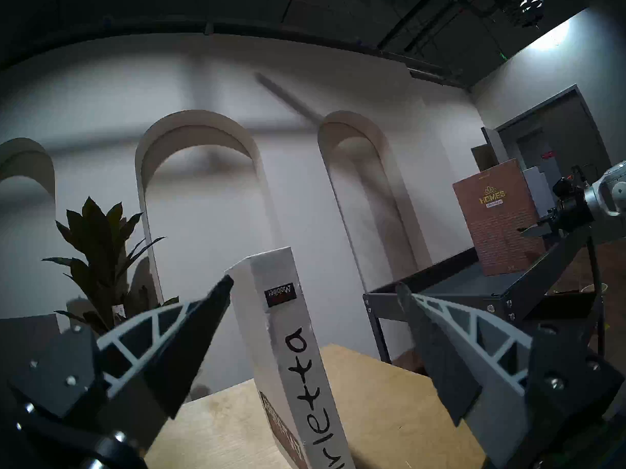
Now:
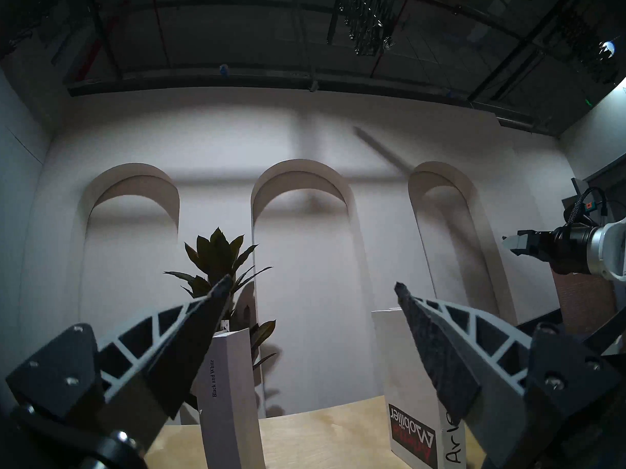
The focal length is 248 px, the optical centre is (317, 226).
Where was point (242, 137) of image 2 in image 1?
[123, 90]
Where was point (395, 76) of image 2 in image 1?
[306, 26]
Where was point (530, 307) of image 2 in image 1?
[443, 249]
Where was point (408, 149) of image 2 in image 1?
[316, 98]
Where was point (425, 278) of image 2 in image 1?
[340, 231]
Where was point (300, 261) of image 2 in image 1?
[205, 228]
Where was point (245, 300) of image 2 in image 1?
[141, 279]
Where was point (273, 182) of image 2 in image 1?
[164, 139]
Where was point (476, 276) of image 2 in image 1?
[390, 224]
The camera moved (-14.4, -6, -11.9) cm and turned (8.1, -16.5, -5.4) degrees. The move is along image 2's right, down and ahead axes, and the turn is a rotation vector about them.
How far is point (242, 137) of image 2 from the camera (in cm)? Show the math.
Same point in image 1: (123, 90)
Lens distortion: too large to triangulate
Depth ≈ 195.3 cm
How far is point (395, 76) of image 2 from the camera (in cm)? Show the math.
Same point in image 1: (306, 26)
Lens distortion: too large to triangulate
Depth ≈ 423.2 cm
